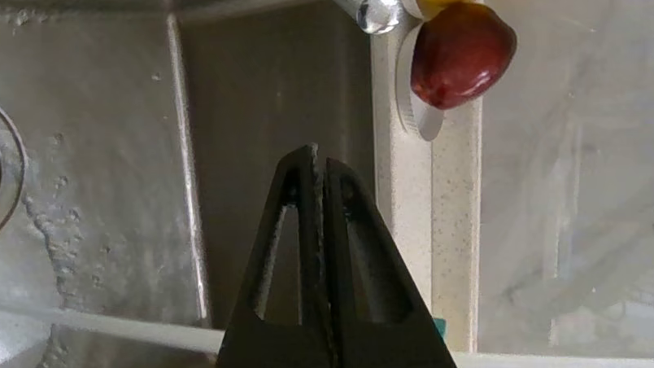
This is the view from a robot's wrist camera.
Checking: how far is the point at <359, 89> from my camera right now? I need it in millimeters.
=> Estimated at 465 mm.
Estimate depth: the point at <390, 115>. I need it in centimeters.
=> I'd estimate 46.8 cm.
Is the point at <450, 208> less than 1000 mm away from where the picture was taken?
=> yes
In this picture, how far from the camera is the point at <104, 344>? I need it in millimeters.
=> Estimated at 471 mm.
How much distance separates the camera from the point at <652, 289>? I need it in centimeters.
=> Somewhere near 50.4 cm.
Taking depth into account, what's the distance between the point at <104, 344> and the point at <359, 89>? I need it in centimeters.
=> About 33.0 cm apart.
